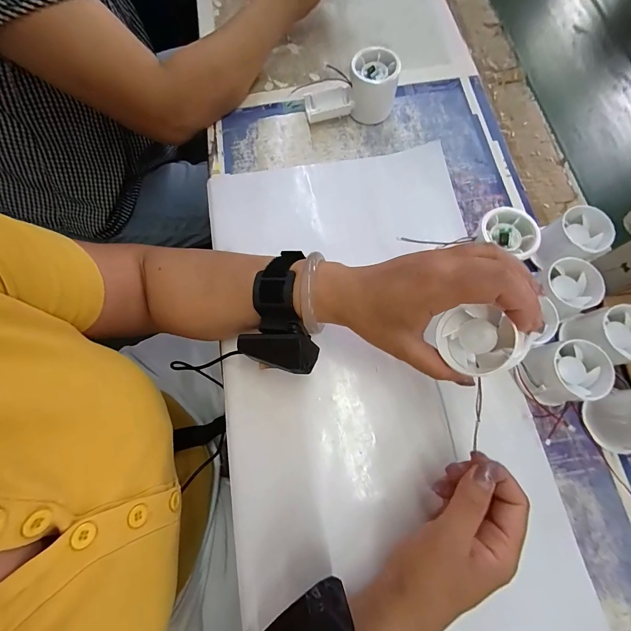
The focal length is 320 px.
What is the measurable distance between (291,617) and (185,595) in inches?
9.18

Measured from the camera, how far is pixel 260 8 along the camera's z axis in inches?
14.46

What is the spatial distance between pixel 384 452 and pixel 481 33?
1.966ft

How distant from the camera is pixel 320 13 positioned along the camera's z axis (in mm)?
464

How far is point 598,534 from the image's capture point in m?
0.275

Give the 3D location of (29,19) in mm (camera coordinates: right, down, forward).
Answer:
(-256, -265, 282)

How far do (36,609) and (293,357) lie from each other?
0.620 ft

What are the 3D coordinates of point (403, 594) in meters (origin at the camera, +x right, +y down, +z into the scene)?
(0.058, 0.185, 0.209)

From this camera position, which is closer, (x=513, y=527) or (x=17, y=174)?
(x=513, y=527)

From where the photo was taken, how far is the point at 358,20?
0.466m

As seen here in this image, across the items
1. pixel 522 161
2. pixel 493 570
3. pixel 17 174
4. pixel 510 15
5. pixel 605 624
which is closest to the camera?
pixel 493 570

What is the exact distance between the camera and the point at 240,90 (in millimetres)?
406

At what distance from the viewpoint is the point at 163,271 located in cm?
29.2

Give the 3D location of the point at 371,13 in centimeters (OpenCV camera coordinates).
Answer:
(8.2, -44.7, 46.7)

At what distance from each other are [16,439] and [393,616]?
24.8 cm

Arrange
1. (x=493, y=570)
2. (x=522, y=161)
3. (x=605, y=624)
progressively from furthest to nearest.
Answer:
(x=522, y=161) → (x=605, y=624) → (x=493, y=570)

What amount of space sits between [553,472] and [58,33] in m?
0.616

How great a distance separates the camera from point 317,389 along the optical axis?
1.023 ft

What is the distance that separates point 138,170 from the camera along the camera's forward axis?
56.4cm

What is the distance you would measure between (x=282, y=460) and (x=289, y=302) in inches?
5.96

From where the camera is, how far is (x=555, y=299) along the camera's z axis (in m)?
0.303

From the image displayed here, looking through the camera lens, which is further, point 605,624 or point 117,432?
point 605,624

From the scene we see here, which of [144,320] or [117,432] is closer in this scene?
[117,432]
